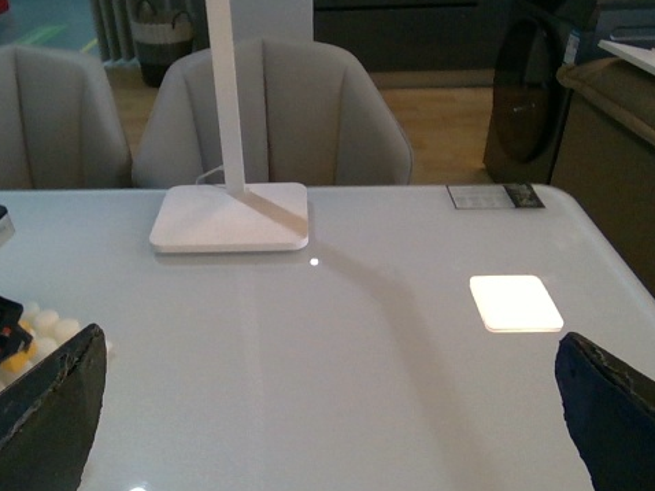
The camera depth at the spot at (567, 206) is 873 millimeters.
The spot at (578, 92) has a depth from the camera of 1710 millimeters.
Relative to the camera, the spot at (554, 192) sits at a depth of 908 millimeters.
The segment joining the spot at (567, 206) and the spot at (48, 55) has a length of 962 millimeters.
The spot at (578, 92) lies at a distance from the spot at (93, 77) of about 1416 millimeters.
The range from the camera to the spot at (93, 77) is 989 millimeters.
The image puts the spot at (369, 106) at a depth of 1023 millimeters.
